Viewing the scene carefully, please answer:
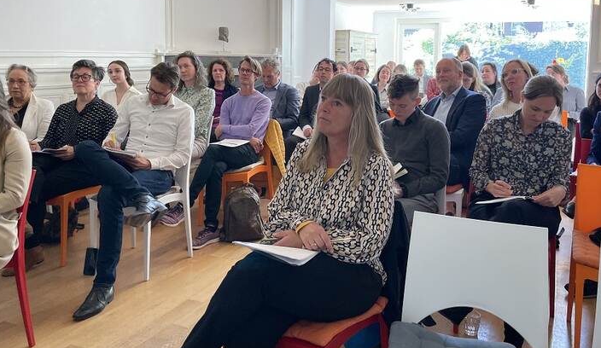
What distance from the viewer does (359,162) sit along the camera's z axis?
6.79 feet

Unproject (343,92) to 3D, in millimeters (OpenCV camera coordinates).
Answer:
(156, -295, 2125)

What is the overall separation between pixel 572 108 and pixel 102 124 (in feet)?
16.5

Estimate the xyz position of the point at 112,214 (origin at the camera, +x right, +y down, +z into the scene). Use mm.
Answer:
(-1038, 223, 3265)

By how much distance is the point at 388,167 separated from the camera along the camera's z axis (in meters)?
2.08

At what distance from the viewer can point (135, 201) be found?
3.38m

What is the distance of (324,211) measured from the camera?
6.88 ft

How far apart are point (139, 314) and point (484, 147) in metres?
2.00

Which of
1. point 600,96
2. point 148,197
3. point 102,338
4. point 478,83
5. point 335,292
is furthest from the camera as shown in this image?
point 478,83

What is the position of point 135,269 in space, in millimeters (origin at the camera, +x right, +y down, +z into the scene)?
(-1038, 598, 3726)

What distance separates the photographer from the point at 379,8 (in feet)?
37.8

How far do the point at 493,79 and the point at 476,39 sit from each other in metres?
6.42

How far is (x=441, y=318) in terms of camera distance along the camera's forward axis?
119 inches

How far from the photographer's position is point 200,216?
4.70m

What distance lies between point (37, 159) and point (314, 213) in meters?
2.46

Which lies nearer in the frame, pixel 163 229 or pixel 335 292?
pixel 335 292

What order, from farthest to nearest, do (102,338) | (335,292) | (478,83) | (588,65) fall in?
(588,65)
(478,83)
(102,338)
(335,292)

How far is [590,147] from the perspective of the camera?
12.5 feet

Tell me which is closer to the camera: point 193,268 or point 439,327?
point 439,327

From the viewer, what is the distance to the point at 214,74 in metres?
5.54

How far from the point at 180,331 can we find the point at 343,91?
1.48 m

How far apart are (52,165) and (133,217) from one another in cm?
90

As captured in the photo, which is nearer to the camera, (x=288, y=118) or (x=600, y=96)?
(x=600, y=96)
